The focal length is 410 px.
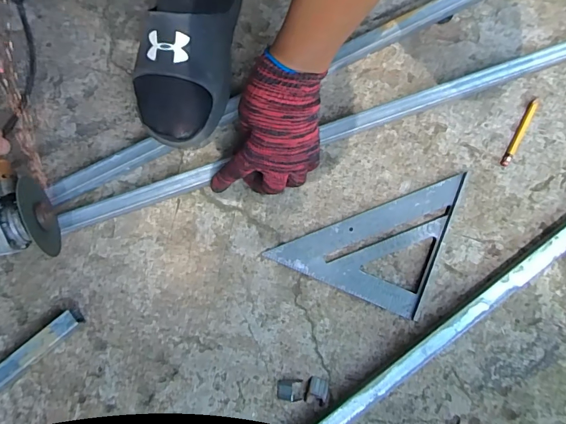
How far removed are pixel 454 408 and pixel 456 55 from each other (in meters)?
0.413

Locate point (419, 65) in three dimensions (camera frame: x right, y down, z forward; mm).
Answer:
(169, -183, 508)

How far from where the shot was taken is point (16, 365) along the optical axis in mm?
428

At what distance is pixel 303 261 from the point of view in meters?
0.458

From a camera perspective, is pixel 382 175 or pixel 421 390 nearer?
pixel 421 390

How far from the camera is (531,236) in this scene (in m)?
0.464

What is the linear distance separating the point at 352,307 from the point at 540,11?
17.44 inches

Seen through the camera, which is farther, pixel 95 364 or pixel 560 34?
pixel 560 34

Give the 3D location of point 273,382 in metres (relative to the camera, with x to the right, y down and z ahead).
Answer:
(-0.010, 0.183, 0.437)

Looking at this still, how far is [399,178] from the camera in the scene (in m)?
0.480

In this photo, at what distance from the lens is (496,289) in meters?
0.433

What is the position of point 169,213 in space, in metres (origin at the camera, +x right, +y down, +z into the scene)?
(-0.134, 0.002, 0.480)

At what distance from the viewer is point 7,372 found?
0.425 m

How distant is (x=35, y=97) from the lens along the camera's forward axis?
0.511 meters

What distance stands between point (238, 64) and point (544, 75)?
37.6 cm

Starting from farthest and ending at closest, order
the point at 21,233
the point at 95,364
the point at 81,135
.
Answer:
the point at 81,135 > the point at 95,364 > the point at 21,233

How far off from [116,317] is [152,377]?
0.253ft

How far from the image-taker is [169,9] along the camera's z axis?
435 mm

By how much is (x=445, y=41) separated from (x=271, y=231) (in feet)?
1.065

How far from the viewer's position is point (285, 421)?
1.409 feet

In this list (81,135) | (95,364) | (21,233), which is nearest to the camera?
(21,233)

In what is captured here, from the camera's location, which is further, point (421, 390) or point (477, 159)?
point (477, 159)

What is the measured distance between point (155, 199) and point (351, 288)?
24.5 cm
